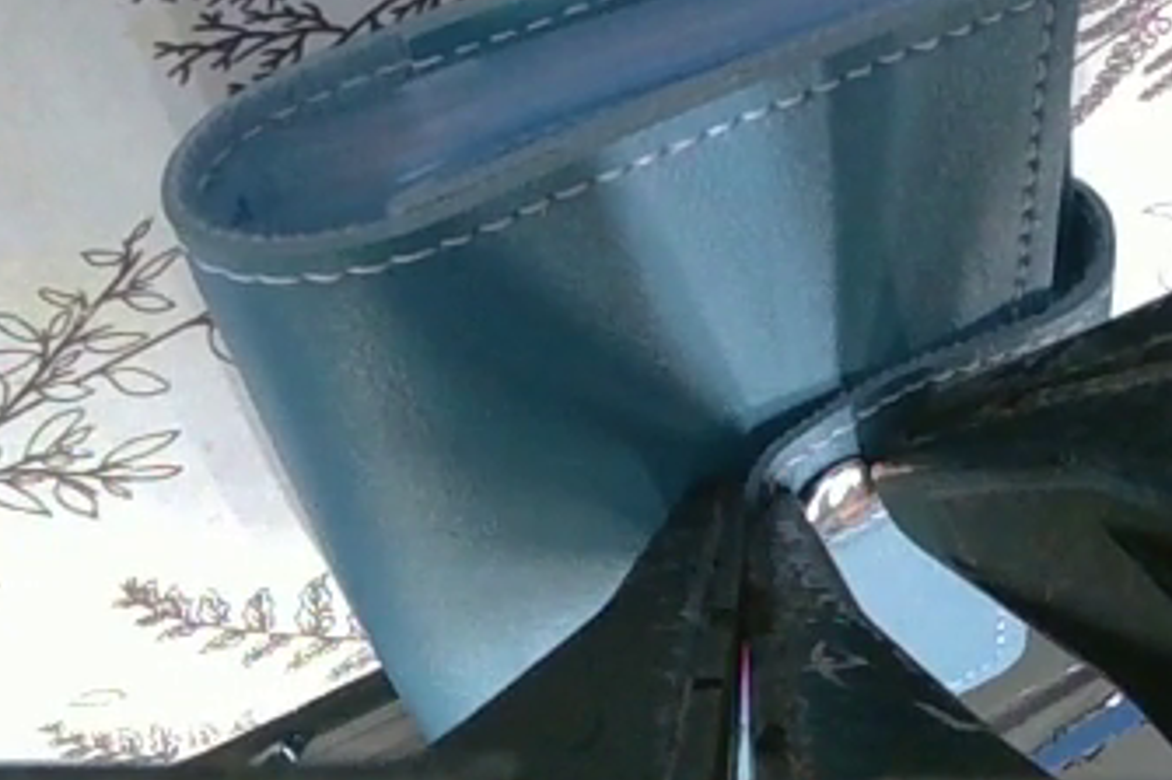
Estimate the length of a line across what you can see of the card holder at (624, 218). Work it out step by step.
Physical size ~ 7.2 cm
Opposite edges: (270, 442), (1067, 90)
Size in the image = sqrt((1067 - 270)**2 + (442 - 90)**2) = 871 px
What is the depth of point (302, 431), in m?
0.119
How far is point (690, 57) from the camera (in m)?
0.115
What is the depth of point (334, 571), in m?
0.137
